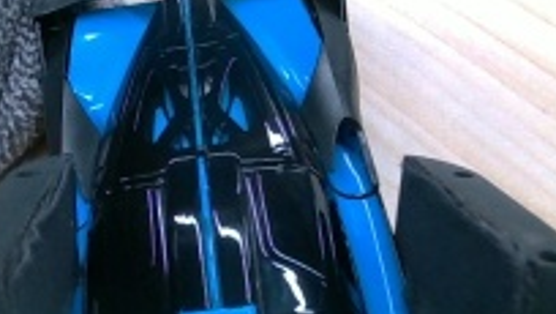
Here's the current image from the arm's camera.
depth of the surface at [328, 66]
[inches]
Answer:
Estimated at 4.2 inches.
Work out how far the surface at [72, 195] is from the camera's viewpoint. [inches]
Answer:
Roughly 3.5 inches from the viewpoint.
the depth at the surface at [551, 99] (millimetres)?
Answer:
The surface at [551, 99] sits about 153 millimetres away.
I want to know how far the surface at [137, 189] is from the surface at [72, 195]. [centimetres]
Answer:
About 1.1 centimetres, straight-line.
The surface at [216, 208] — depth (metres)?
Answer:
Looks like 0.084 metres.
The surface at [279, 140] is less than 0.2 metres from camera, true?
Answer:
yes
